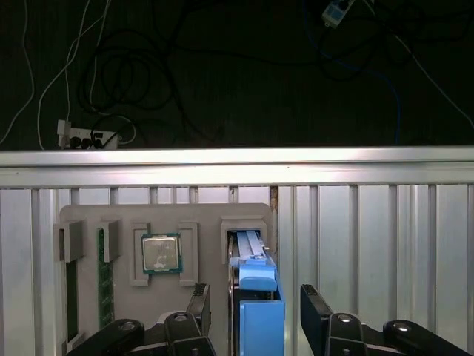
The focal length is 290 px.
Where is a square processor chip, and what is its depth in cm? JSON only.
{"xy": [161, 254], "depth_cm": 27.0}
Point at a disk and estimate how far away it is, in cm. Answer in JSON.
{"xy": [259, 326], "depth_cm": 13.2}
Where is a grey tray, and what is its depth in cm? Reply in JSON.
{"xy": [192, 217], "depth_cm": 28.1}
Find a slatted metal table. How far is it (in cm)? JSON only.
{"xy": [385, 245], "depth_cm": 29.1}
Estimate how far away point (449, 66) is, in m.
1.110
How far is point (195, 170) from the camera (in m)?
0.290
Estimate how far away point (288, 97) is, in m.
1.098
